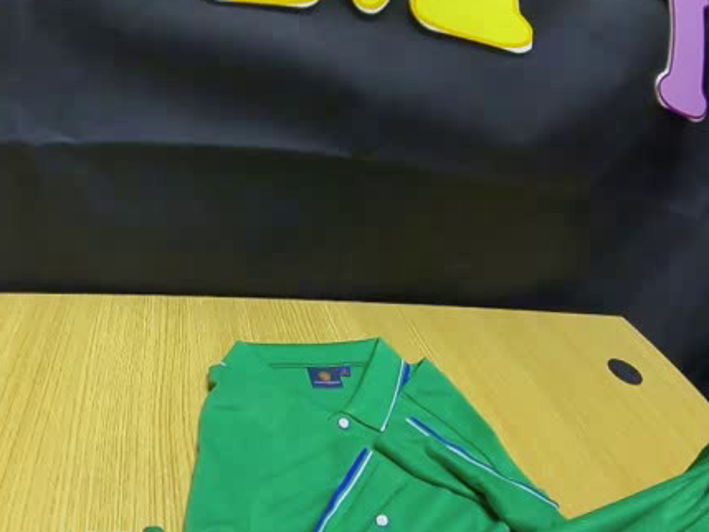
farthest of the spot at pixel (516, 83) and the green short-sleeved polo shirt seen at (366, 494): the spot at pixel (516, 83)
the spot at pixel (253, 113) distance from lens: 47.2 cm
measured depth of the spot at pixel (498, 104): 53.9 cm
depth of the spot at pixel (141, 321): 46.0 cm
est. distance the spot at pixel (400, 166) to the spot at pixel (498, 28): 21.5 cm
the spot at pixel (233, 243) z-depth: 52.5 cm
distance from camera to the spot at pixel (498, 28): 50.4 cm
the spot at pixel (400, 166) distance from lens: 53.7 cm
